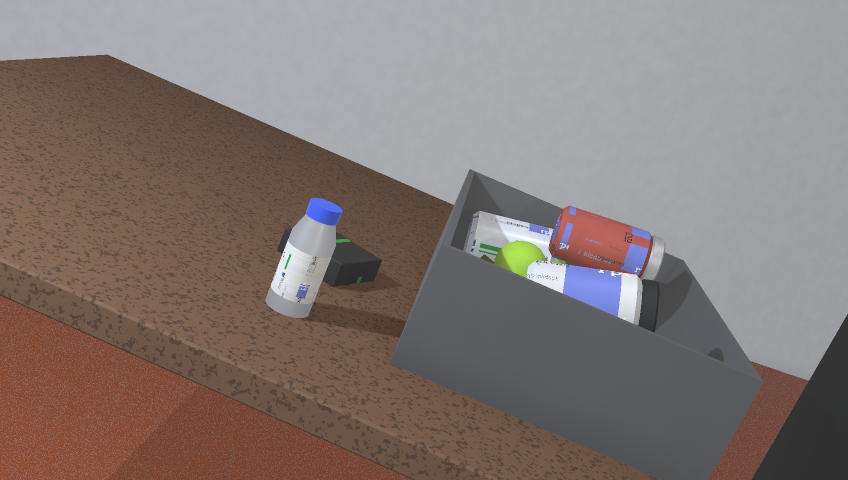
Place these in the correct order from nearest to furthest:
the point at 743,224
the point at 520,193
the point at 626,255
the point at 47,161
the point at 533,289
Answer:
the point at 533,289
the point at 47,161
the point at 626,255
the point at 520,193
the point at 743,224

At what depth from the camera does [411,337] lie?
79.0 centimetres

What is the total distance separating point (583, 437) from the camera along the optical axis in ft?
2.607

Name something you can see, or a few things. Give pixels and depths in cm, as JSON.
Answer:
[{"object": "jar", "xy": [605, 244], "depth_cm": 100.9}]

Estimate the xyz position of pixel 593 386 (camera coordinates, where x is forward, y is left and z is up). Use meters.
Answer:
(0.782, -0.148, -0.128)

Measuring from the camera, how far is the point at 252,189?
1.119 metres

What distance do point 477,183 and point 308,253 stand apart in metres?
0.408

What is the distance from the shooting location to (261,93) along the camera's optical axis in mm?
4212

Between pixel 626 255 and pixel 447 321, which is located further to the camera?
pixel 626 255

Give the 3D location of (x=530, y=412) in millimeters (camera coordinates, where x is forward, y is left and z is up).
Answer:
(794, -95, -153)

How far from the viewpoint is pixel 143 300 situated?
72.2cm

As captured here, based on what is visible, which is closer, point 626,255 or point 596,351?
point 596,351

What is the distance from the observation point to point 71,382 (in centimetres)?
227.3

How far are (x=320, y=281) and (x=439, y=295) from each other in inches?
4.43

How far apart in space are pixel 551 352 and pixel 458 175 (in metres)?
3.744

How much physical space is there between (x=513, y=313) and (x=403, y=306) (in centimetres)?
19.8

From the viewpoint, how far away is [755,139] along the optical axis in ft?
15.351

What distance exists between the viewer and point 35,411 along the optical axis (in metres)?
2.106
